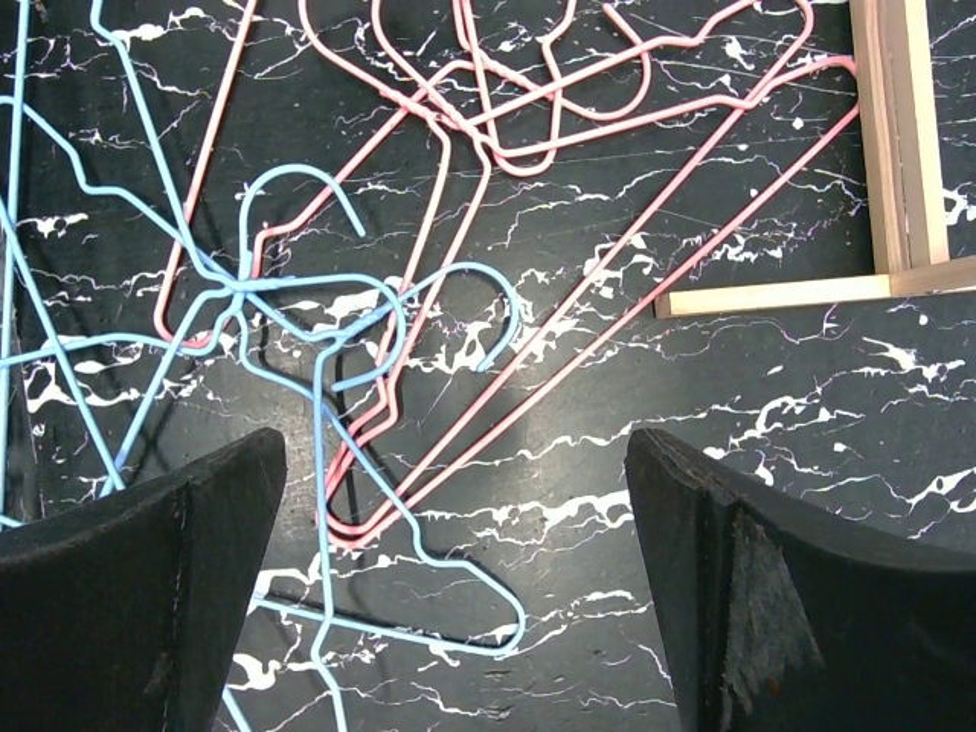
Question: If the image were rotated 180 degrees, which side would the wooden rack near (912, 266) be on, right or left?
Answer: left

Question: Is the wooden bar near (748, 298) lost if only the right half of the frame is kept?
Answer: no

